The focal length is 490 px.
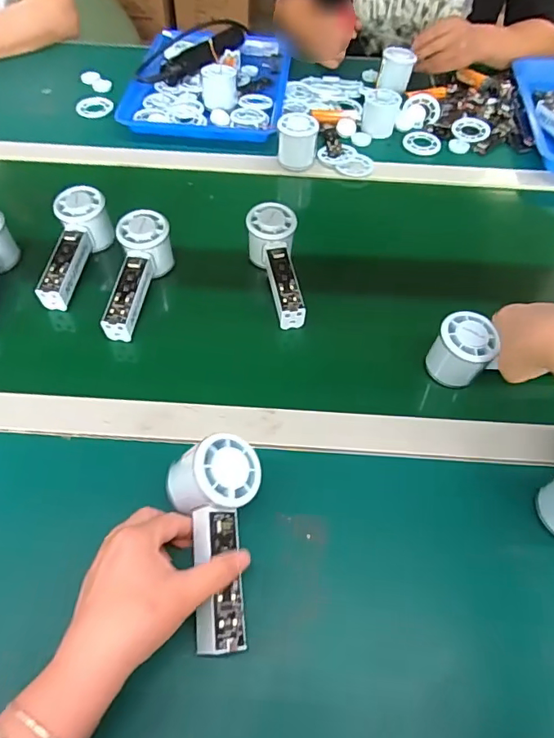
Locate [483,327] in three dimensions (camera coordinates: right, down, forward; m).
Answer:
(0.199, -0.040, 0.474)

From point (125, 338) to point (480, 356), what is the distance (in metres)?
0.358

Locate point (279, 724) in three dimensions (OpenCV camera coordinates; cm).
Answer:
(0.2, 28.3, 39.2)

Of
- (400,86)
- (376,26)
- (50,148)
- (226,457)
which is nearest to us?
(226,457)

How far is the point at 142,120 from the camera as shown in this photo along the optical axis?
0.771m

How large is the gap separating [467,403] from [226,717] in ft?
1.221

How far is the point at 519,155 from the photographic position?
29.75 inches

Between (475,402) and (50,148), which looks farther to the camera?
(50,148)

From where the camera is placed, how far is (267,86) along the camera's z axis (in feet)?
2.798

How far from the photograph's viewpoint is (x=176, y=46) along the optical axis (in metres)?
0.877

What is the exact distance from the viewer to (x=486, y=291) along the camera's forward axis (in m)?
1.107

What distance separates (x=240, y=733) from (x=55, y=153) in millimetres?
755

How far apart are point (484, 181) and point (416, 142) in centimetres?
12.2

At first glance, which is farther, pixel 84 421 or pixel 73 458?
pixel 73 458

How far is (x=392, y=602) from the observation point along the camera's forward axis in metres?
0.435

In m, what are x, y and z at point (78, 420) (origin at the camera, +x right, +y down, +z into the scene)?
(-0.189, 0.049, 0.468)

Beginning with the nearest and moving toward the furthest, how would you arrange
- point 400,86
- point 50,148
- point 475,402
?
point 475,402 → point 50,148 → point 400,86

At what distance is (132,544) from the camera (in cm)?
33.1

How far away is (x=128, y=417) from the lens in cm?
46.9

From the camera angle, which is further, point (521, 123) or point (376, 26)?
point (376, 26)

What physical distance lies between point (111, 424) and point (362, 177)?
50.4 centimetres

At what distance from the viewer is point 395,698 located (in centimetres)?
40.4

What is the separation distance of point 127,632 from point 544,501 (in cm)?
34.5
